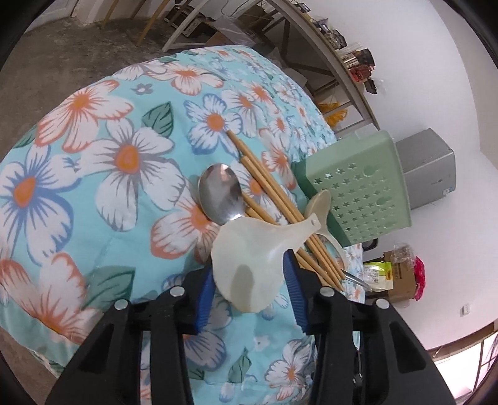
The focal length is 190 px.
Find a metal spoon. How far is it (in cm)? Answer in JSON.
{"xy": [219, 190], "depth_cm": 12.1}
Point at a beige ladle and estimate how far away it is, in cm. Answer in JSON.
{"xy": [319, 202], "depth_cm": 21.6}
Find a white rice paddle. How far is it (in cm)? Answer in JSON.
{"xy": [252, 265], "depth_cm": 12.3}
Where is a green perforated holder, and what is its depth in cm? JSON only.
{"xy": [361, 187], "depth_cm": 21.8}
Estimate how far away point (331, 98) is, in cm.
159.6
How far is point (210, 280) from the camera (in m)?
0.092
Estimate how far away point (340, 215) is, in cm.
26.3
